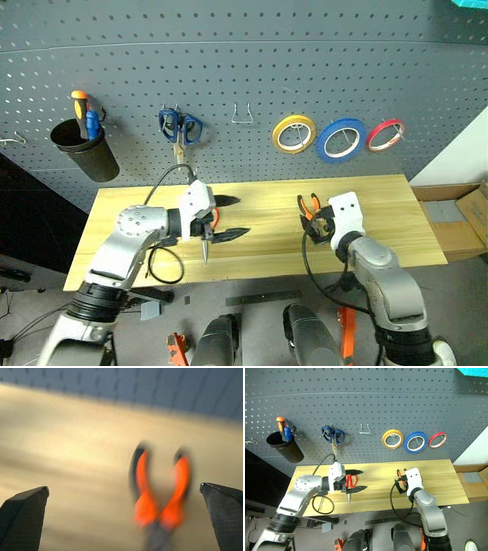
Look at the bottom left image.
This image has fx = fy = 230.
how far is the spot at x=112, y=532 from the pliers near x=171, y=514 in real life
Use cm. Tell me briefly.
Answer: Around 5.7 centimeters.
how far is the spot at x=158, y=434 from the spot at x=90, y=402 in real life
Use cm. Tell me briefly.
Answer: Around 9.8 centimeters.
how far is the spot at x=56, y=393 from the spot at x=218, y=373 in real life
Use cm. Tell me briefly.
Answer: Around 19.8 centimeters.
